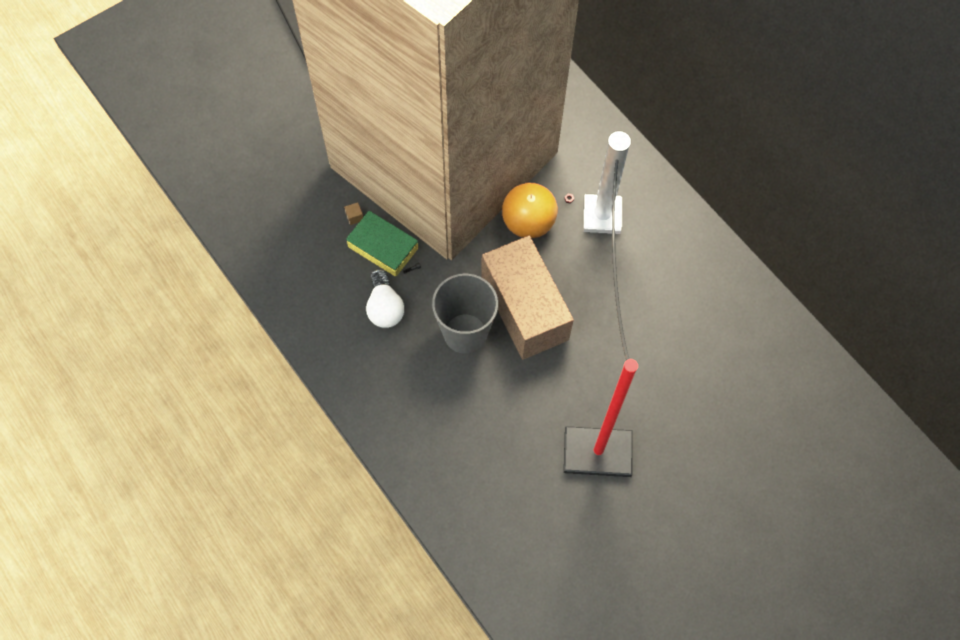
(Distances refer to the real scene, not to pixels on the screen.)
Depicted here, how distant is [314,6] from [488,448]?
0.643 m

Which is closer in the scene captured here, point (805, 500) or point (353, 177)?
point (805, 500)

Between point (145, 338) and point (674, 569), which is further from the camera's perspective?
point (145, 338)

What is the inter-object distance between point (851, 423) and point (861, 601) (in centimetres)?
25.2

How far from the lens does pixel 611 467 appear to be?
1.536 m

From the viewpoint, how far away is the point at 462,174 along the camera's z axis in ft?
4.856

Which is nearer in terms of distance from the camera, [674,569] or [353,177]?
[674,569]

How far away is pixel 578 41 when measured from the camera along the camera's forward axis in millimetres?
2237

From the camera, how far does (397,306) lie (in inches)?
62.77

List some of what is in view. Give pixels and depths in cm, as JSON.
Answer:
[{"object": "sponge", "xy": [382, 243], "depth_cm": 165.6}, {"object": "cup", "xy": [465, 311], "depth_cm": 162.9}]

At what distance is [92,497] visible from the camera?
2214 mm

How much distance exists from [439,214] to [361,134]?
15.6cm

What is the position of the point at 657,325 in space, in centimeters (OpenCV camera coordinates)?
(26.5, 0.8, 163.7)

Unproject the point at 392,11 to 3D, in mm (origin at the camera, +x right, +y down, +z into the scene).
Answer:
(-96, -340, 1209)

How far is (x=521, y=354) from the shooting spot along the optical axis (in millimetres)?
1604

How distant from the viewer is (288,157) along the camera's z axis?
1.745 m

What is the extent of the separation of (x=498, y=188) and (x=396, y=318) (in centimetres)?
24.7

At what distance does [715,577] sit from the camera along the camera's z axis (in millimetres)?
1492
